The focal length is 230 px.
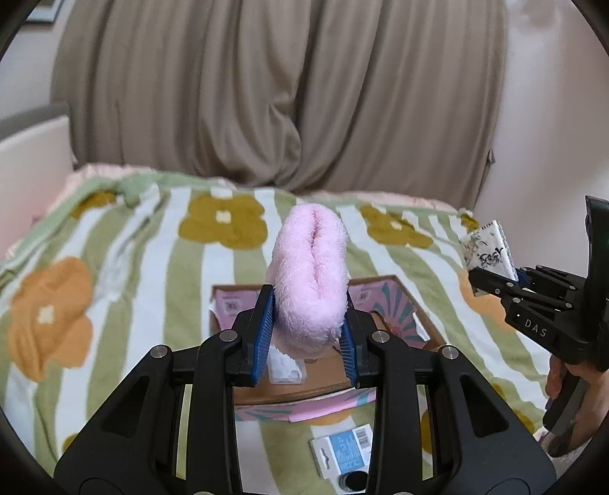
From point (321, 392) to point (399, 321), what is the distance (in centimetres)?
22.7

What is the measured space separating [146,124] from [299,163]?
639mm

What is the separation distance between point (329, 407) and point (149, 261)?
1.438 feet

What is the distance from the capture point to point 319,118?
787mm

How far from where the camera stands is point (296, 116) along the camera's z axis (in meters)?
0.808

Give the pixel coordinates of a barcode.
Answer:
(363, 438)

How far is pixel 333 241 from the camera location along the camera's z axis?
0.389 feet

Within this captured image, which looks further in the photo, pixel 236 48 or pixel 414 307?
pixel 236 48

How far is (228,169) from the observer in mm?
827

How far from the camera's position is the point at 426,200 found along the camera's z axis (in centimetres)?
106.1

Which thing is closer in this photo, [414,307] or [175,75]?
[414,307]

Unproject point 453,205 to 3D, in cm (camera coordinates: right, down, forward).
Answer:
(88.0, -16.3, 118.8)

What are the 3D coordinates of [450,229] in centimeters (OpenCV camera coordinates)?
(63.5, -1.2, 88.3)

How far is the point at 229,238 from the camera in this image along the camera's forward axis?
0.571 meters

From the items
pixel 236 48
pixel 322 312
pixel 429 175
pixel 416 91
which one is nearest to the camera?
pixel 322 312

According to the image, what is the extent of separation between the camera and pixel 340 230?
4.92 inches

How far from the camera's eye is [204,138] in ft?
2.503

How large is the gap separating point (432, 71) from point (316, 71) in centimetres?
58.0
